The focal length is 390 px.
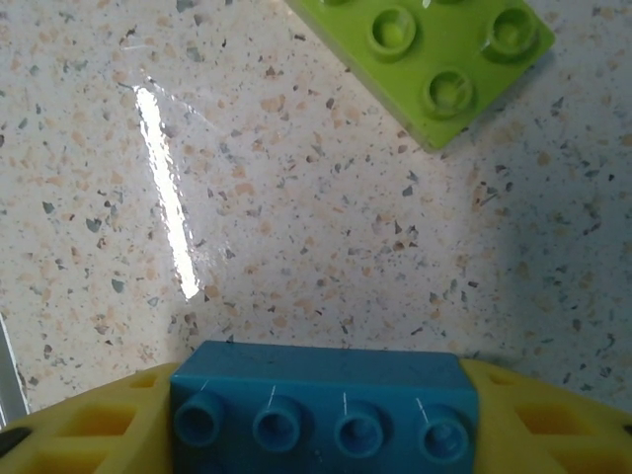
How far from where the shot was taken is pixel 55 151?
0.095 m

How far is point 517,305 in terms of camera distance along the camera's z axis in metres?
0.092

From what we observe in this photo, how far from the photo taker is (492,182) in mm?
89

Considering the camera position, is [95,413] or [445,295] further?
[445,295]

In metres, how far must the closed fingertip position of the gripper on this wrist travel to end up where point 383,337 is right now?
0.019

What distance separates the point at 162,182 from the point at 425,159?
0.208ft

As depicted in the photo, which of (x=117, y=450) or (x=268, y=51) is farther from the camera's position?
(x=268, y=51)

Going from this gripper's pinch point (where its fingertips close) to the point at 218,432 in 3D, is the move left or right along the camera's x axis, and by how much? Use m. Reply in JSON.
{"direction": "left", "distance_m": 0.021}

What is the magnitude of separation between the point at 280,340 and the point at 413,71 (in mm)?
69

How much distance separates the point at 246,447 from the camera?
8.0cm

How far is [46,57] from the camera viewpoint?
0.093 m

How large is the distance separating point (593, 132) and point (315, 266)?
7.0 cm

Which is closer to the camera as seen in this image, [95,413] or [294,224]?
[95,413]

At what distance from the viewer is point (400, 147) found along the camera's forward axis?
0.293 ft

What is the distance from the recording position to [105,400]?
72mm

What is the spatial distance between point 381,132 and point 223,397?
0.067 metres

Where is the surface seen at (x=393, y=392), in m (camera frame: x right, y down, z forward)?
(0.015, 0.030, 0.077)

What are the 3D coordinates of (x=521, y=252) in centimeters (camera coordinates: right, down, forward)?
(4.8, 0.3, 9.0)

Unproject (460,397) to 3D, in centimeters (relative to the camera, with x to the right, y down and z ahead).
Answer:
(2.9, 3.1, 7.7)

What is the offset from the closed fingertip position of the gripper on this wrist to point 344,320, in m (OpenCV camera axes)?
(0.005, -0.015, 0.002)

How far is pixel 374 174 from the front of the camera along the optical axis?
3.57 inches

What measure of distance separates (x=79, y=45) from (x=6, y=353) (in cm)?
8.3

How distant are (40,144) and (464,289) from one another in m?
0.110

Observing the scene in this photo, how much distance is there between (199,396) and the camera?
0.255 ft
